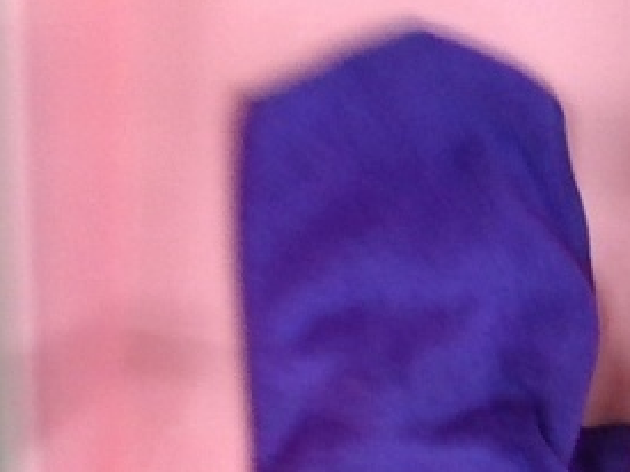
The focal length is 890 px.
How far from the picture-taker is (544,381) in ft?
1.103

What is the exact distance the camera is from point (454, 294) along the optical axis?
331 mm

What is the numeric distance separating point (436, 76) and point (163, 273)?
128 millimetres

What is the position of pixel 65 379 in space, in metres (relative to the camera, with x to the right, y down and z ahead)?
(-0.083, 0.047, 0.288)

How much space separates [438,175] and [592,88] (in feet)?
0.197

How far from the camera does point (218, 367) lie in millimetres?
362

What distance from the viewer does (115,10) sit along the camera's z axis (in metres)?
0.299

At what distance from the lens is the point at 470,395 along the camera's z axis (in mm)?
337

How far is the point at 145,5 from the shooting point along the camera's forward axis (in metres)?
0.311

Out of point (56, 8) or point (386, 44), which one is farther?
point (386, 44)

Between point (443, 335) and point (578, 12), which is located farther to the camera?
point (443, 335)

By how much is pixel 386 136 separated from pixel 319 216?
3.7 centimetres

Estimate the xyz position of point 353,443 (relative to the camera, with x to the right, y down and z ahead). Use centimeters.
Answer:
(1.5, 8.2, 34.3)

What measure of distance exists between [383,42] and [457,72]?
27 mm

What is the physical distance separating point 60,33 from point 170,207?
9.9 cm

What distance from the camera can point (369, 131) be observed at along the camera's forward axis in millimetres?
317

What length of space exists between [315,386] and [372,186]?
0.083 metres

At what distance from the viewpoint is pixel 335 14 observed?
0.311 metres

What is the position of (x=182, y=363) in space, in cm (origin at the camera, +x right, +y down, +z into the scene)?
(-5.5, 5.3, 36.2)

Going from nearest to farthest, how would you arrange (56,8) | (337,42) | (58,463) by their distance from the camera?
(56,8) < (58,463) < (337,42)

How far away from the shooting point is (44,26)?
240 mm

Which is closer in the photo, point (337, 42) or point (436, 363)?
point (337, 42)

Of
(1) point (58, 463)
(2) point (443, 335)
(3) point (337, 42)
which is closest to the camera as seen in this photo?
(1) point (58, 463)
